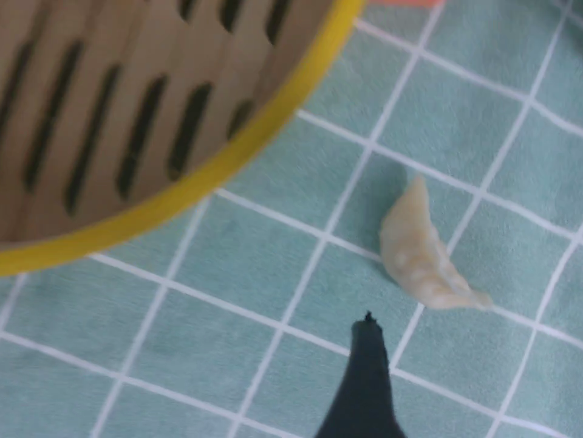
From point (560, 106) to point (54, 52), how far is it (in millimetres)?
194

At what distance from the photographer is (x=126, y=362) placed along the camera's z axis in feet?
0.693

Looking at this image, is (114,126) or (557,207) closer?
(114,126)

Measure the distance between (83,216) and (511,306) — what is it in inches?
6.71

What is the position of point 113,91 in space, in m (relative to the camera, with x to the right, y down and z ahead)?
(-0.064, -0.045, 0.198)

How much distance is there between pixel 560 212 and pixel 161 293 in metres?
0.163

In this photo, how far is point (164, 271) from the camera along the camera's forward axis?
211 millimetres

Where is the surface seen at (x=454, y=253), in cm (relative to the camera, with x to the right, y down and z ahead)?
(6.5, 1.4, 22.1)

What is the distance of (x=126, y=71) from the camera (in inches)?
7.80

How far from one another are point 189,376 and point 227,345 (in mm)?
19

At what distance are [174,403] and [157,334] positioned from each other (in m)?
0.028

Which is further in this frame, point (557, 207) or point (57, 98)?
point (557, 207)

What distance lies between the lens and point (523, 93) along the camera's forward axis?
8.65 inches

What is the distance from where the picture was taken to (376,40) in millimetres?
215

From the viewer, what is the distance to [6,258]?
0.531 feet

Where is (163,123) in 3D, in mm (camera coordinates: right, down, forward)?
(-46, -34, 198)

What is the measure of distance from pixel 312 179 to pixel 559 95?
0.105m

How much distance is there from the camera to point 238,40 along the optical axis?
0.199 m

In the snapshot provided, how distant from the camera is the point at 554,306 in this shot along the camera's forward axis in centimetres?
22.7

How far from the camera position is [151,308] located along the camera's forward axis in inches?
8.32
